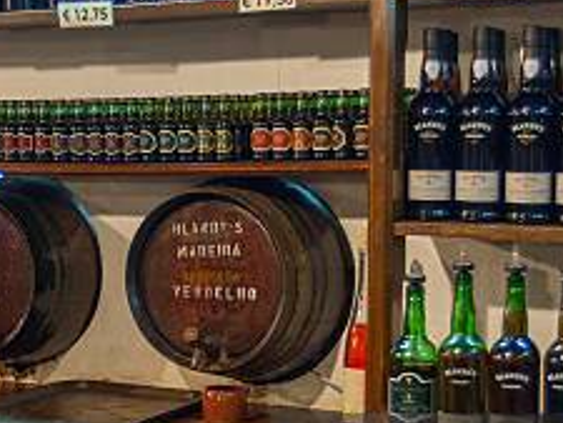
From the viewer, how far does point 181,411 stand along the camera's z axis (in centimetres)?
309

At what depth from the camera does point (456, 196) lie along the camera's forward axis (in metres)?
2.68

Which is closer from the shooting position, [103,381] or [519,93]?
[519,93]

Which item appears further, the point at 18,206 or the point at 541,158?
the point at 18,206

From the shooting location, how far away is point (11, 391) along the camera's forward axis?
3394 mm

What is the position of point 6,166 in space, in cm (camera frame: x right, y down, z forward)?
(-60, -10, 320)

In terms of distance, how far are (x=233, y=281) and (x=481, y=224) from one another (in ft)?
1.95

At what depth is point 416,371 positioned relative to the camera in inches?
107

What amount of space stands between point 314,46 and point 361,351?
0.66m

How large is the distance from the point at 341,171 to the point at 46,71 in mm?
884

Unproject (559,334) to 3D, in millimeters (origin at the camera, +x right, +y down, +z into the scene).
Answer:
(497, 222, 2708)

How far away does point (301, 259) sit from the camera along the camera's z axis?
117 inches

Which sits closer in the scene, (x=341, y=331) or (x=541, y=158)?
(x=541, y=158)

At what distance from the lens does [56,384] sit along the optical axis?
3.37 metres

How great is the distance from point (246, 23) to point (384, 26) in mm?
600

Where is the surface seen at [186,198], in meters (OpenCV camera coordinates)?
(-0.20, -0.03, 3.05)

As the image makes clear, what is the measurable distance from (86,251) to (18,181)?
0.75ft

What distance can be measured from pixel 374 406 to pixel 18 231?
0.95m

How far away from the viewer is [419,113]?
2.71 m

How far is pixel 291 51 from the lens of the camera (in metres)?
3.17

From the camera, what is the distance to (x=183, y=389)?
3.33 meters
